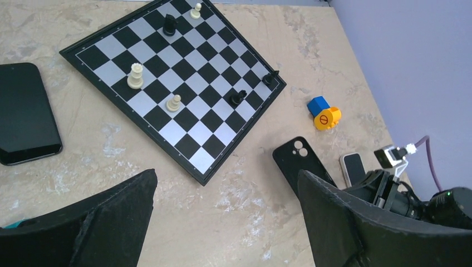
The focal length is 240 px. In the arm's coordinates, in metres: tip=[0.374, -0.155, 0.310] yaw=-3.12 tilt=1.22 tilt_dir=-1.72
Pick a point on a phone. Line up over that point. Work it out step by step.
Phone: at (30, 138)
Where the gripper would land: (157, 203)
Gap right in the image ≈ -0.186 m
Gap up in the image ≈ 0.081 m
Image right, in the arm's axes = (cos(yaw), sin(yaw)) = (cos(-3.12), sin(-3.12)) = (-1.000, -0.022)
Image up, in the arm's axes = (-sin(yaw), cos(yaw)) = (0.022, -1.000)
Move = gap right × image right + gap up × image up = -0.186 × (-1.000, -0.022) + 0.081 × (0.022, -1.000) = (0.188, -0.077) m
Goal = tip + move = (0.374, -0.155) + (0.188, -0.077) = (0.562, -0.232) m
Distance to move = √(0.188² + (-0.077)²) = 0.203 m
Lined up before moving (within 0.02 m)? 0.203 ≥ 0.02, so no
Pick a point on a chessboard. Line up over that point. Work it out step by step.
Chessboard: at (202, 63)
Where the gripper would land: (157, 203)
Gap right in the image ≈ 0.052 m
Gap up in the image ≈ 0.270 m
Image right, in the arm's axes = (cos(yaw), sin(yaw)) = (cos(-3.12), sin(-3.12)) = (-1.000, -0.022)
Image up, in the arm's axes = (-sin(yaw), cos(yaw)) = (0.022, -1.000)
Move = gap right × image right + gap up × image up = 0.052 × (-1.000, -0.022) + 0.270 × (0.022, -1.000) = (-0.046, -0.271) m
Goal = tip + move = (0.374, -0.155) + (-0.046, -0.271) = (0.328, -0.426) m
Distance to move = √((-0.046)² + (-0.271)²) = 0.275 m
Lined up before moving (within 0.02 m)? 0.275 ≥ 0.02, so no
